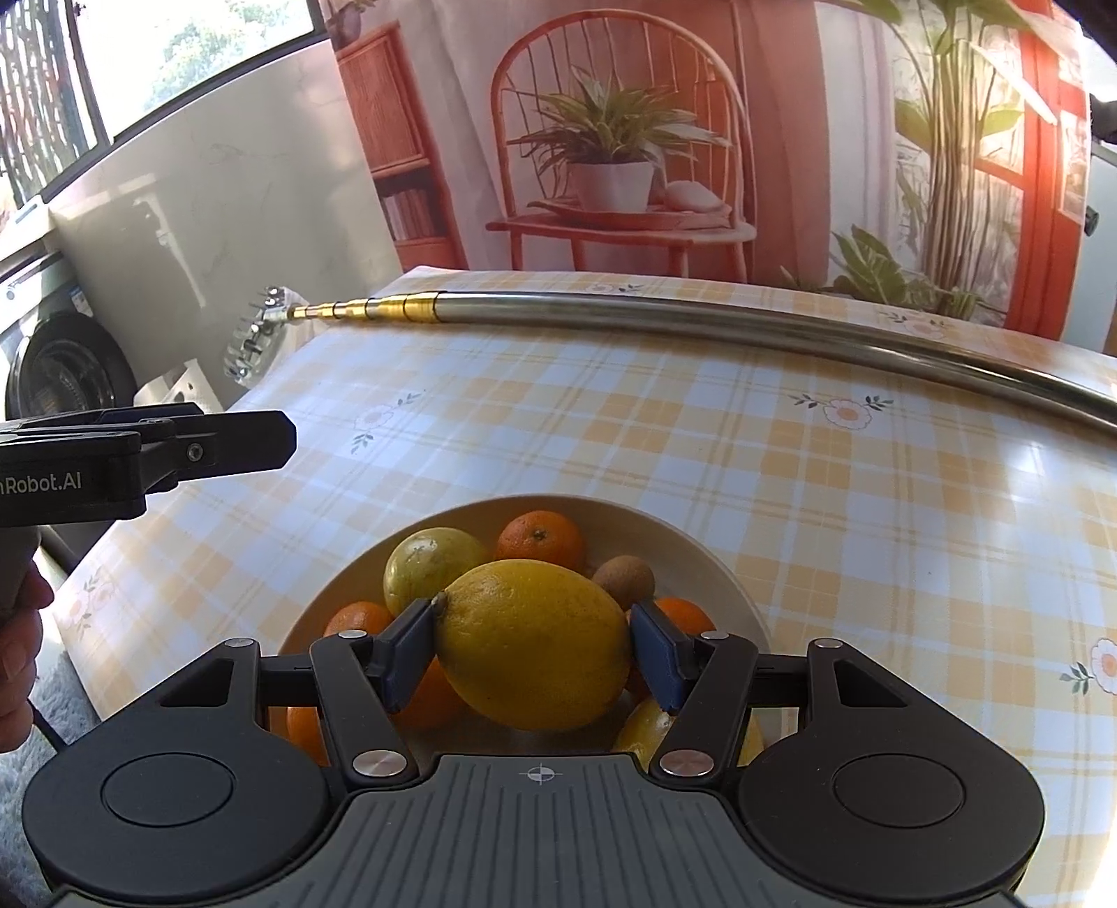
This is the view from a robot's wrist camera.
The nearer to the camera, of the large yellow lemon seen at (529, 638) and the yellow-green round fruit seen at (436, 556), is the large yellow lemon.
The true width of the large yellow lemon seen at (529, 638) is 47 mm.
